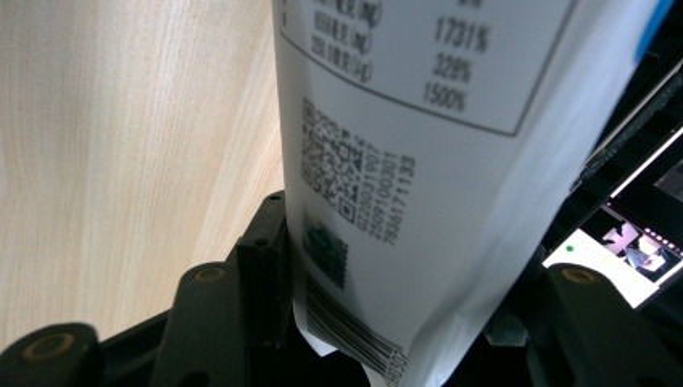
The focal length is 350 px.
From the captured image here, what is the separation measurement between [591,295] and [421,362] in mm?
35

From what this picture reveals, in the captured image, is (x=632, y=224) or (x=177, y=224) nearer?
(x=177, y=224)

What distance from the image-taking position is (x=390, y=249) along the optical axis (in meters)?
0.064

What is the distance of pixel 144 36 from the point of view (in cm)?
16.4

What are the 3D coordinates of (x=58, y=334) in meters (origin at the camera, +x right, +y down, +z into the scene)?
(-0.046, 0.023, 0.056)

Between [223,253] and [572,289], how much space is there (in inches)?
11.82

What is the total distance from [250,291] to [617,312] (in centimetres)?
7.0

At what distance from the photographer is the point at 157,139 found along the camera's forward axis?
8.01 inches

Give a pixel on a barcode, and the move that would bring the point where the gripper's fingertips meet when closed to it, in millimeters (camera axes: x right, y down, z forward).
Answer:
[350, 331], offset (-7, 25, -33)

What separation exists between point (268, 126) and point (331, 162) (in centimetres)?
20.4

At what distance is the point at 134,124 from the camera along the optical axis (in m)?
0.189

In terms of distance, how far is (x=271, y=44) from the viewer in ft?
0.696

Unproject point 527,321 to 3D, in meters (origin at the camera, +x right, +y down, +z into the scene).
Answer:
(0.040, 0.028, 0.075)

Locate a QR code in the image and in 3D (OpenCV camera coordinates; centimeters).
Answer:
(329, 157), at (-0.2, -0.6, 6.1)

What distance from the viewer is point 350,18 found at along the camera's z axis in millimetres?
48

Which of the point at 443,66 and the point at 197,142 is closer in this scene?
the point at 443,66

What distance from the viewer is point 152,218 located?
0.786 feet

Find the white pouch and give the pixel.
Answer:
(419, 162)

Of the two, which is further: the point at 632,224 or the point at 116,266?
the point at 632,224

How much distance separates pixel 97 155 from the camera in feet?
0.611
